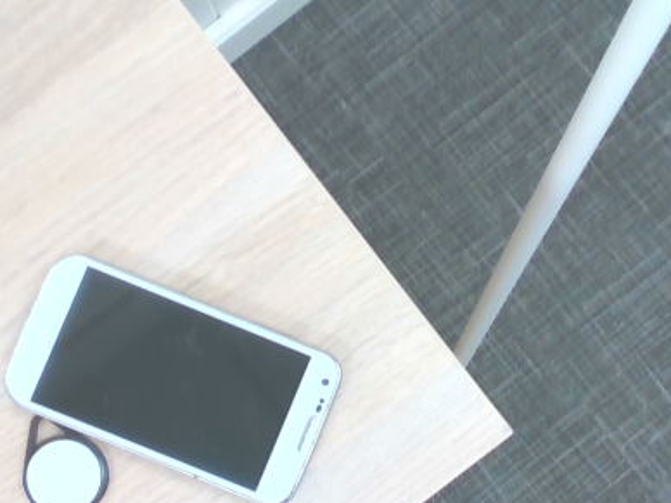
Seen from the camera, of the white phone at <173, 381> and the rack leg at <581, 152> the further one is the rack leg.
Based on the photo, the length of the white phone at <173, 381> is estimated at 132 millimetres.
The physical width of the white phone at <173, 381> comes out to 67 millimetres.
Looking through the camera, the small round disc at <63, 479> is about 442 millimetres away.
